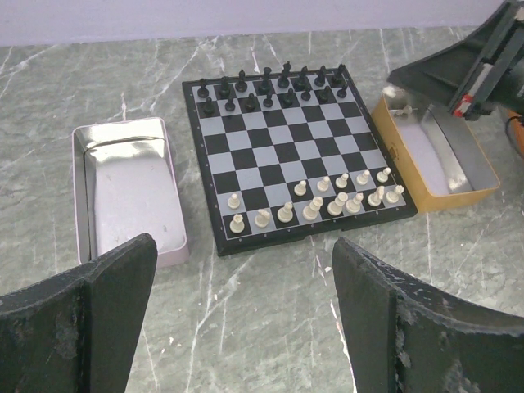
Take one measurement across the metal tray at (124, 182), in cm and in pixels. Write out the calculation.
Real size ≈ 12.5 cm
Opposite edges: (75, 202), (177, 189)
Size in pixels = sqrt((177 - 75)^2 + (202 - 189)^2) = 103 px
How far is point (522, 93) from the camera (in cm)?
30.0
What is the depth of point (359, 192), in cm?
49.0
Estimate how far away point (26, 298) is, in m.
0.079
